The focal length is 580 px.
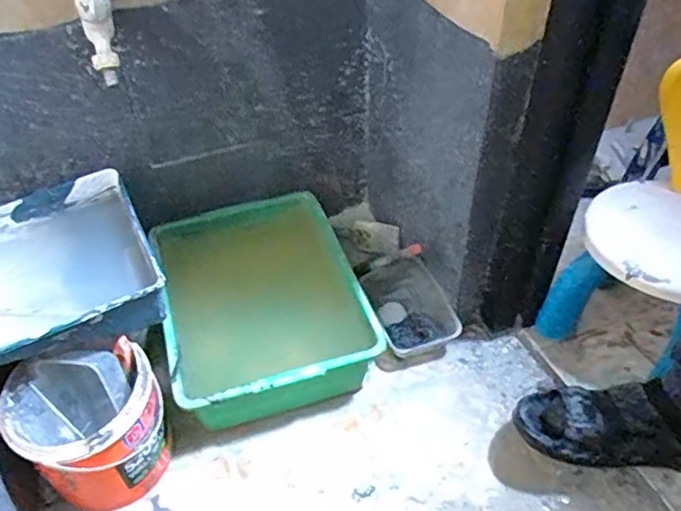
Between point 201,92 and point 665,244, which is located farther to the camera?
point 201,92

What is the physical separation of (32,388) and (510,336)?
0.73 m

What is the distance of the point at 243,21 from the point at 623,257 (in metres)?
0.65

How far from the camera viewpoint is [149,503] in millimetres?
797

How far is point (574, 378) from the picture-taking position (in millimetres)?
894

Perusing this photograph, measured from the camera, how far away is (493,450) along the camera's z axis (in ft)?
2.81

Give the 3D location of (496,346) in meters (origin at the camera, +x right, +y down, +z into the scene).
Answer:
(0.253, 0.149, 0.977)

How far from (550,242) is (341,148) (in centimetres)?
43.9

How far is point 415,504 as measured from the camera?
0.80 meters

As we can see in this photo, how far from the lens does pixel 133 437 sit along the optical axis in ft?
2.35

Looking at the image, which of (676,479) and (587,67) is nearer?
(587,67)

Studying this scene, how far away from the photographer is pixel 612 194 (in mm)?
894

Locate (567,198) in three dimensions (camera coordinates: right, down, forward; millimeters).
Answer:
(305, -77, 817)

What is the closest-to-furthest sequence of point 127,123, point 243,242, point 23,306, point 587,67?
point 587,67
point 23,306
point 127,123
point 243,242

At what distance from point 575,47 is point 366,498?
2.036 ft

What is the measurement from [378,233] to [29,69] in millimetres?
639

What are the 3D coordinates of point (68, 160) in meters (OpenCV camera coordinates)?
(-0.437, -0.152, 0.904)

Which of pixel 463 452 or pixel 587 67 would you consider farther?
pixel 463 452

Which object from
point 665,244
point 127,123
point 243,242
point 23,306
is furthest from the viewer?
point 243,242

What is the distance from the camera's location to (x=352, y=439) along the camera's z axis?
2.855 feet

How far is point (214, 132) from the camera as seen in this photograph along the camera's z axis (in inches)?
38.85

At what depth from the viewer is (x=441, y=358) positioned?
0.97 meters

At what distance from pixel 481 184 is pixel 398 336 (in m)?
0.30
